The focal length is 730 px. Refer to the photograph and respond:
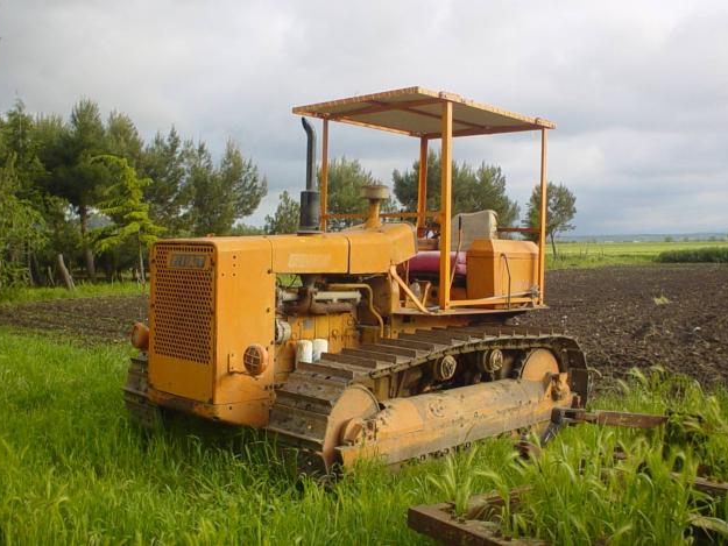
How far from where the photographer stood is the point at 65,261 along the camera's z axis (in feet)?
81.2

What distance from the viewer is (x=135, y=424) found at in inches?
215

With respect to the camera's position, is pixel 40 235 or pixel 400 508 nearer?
pixel 400 508

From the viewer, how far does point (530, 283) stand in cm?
678

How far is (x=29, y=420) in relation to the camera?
5.74m

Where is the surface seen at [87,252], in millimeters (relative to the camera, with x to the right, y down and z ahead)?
(-9223, -701, 24339)

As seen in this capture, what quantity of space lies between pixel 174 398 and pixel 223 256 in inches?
40.6

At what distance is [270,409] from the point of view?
4692 millimetres

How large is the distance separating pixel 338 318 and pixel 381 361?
0.82m

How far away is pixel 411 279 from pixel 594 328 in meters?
8.05

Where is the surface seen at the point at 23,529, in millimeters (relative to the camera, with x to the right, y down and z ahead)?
(-1642, 1237, 3516)

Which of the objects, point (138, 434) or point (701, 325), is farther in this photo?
point (701, 325)

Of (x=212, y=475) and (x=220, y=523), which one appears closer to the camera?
(x=220, y=523)

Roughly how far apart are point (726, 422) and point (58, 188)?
23613 millimetres

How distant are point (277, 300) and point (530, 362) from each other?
2509 mm

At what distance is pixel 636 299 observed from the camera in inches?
771

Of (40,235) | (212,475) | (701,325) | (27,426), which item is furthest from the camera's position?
(40,235)

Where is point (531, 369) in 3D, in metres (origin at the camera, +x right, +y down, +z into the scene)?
(1.47, 0.85, 6.40)

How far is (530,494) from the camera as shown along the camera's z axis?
3.35m

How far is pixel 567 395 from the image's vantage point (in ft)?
21.4

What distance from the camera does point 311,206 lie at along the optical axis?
526cm

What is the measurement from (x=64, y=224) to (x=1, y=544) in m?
22.4

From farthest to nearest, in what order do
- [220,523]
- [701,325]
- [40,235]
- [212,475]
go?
[40,235]
[701,325]
[212,475]
[220,523]
